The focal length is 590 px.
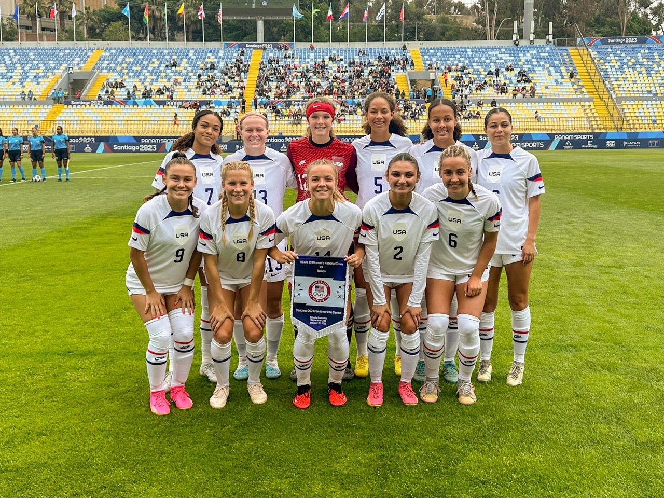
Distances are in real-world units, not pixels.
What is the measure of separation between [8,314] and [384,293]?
4.17 m

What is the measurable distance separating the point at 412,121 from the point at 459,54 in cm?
1540

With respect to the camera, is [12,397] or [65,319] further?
[65,319]

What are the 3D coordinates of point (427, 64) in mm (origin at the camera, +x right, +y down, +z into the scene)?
(7992, -15438, 49434)

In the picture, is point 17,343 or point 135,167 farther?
point 135,167

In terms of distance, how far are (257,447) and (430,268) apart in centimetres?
174

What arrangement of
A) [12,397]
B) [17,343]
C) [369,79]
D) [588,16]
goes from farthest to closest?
[588,16]
[369,79]
[17,343]
[12,397]

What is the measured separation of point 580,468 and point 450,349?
1511 mm

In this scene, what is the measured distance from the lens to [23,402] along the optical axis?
4.12 m

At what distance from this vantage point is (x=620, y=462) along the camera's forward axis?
10.9 ft

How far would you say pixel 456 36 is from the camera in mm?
77053

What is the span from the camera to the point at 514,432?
3708 millimetres

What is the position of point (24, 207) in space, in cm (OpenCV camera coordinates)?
(-706, -96, 1362)

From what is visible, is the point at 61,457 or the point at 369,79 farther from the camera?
the point at 369,79

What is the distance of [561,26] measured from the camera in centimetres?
7687

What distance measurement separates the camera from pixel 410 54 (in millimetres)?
51033

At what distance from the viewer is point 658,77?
45.4m

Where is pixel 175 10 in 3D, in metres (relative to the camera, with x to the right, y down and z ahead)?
(-20.80, -31.60, 78.66)

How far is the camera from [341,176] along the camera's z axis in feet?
15.5

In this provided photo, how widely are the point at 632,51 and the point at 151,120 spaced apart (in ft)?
125

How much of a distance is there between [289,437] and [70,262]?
235 inches

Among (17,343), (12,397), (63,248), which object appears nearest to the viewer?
(12,397)

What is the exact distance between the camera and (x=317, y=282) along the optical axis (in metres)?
4.08
